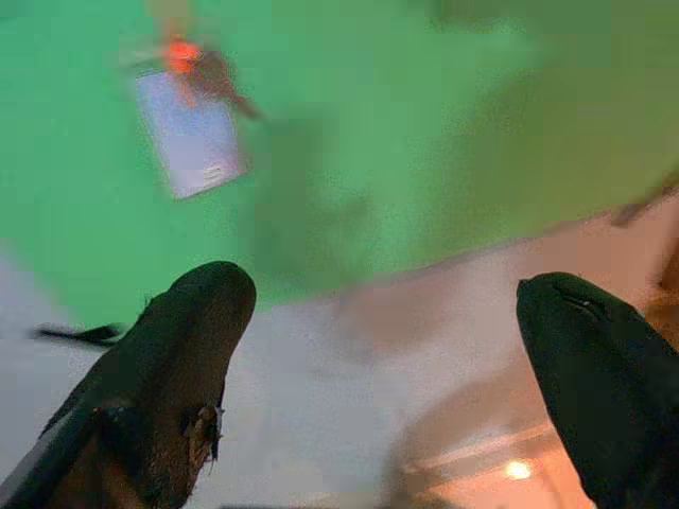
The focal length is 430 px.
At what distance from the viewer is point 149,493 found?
0.201 ft

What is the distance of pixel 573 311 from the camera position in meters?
0.08

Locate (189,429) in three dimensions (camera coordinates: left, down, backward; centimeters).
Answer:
(2.5, 2.8, -6.8)

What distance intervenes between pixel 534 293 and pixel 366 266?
0.31m

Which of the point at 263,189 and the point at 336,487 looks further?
the point at 336,487

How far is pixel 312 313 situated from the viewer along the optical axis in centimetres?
42.6

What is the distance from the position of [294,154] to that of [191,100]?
8.1 centimetres

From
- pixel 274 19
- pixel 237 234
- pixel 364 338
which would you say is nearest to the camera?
pixel 274 19

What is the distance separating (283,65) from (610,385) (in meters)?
0.26

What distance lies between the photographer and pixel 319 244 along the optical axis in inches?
14.54

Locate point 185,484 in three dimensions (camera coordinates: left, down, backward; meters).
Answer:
(0.026, 0.037, -0.069)

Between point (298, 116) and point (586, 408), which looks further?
point (298, 116)

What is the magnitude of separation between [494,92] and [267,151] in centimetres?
17.3

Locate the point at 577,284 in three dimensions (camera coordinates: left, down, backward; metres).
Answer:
(-0.047, 0.006, -0.086)

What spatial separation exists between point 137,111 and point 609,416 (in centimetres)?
27.8

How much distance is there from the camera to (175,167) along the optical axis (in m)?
0.27

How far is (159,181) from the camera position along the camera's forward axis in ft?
0.96

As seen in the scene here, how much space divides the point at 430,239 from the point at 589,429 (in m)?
0.33

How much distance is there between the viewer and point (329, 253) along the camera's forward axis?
38.0 cm

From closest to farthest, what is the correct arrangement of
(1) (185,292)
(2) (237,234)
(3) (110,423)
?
(3) (110,423), (1) (185,292), (2) (237,234)

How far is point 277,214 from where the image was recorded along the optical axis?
0.34 meters

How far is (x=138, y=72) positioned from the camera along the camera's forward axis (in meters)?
0.24

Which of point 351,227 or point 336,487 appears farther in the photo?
point 336,487
